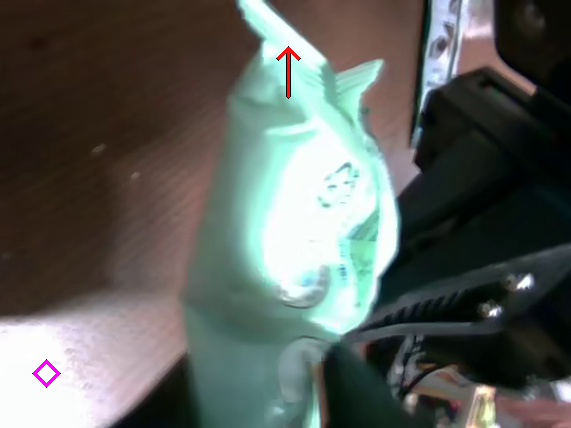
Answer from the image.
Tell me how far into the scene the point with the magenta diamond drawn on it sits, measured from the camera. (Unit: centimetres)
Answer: 12.9
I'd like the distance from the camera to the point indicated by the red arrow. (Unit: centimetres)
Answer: 8.1
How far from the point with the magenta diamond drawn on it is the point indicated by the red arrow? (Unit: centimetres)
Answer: 13.2
